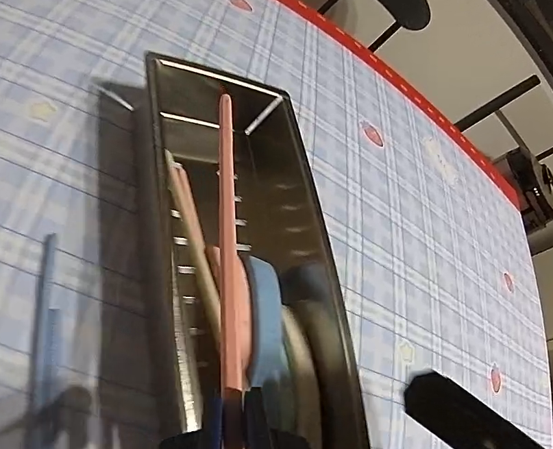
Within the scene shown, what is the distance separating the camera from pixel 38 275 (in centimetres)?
16.3

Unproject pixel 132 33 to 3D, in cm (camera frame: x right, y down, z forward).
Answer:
(-9.7, -14.2, 27.0)

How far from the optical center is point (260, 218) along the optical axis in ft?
0.85

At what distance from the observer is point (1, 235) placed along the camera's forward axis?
0.16 metres

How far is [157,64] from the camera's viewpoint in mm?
210

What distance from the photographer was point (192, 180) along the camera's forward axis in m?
0.24

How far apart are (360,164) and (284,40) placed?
14.4 cm

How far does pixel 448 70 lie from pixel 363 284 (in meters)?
1.25

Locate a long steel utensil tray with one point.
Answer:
[302,188]

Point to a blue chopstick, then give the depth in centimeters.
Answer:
(44, 341), 15.2 centimeters

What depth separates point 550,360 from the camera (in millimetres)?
1512

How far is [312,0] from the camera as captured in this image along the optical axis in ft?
3.73

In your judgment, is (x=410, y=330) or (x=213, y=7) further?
(x=213, y=7)

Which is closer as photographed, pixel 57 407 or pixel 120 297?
pixel 57 407

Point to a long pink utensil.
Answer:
(225, 243)

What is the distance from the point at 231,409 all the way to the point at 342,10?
125.8cm

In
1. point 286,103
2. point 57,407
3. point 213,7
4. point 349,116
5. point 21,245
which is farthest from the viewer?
point 349,116

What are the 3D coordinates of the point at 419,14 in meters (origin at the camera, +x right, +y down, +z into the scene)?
(0.364, -0.537, 0.926)

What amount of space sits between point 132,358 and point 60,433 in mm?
48

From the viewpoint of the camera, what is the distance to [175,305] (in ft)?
0.51
